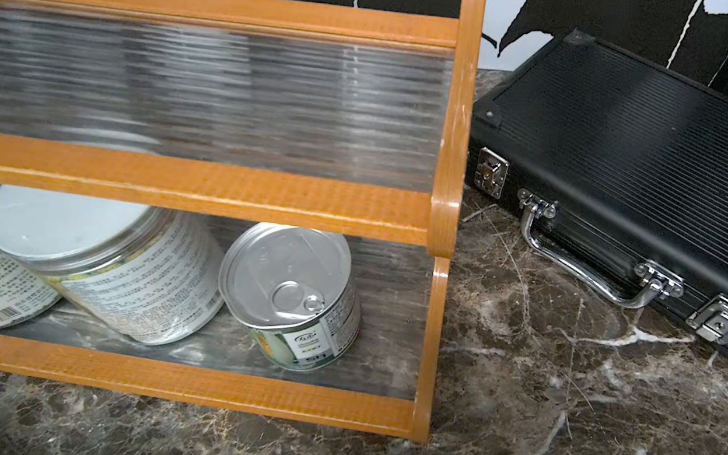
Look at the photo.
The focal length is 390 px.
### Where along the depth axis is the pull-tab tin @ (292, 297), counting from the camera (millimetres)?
~229 mm

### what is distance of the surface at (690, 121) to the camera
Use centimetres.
~30.7 cm

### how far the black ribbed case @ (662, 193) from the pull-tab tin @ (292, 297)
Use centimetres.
~27.3 cm

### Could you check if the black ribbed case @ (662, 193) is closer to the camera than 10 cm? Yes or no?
no

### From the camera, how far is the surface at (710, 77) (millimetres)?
~438 mm

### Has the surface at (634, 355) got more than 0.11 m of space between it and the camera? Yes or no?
yes

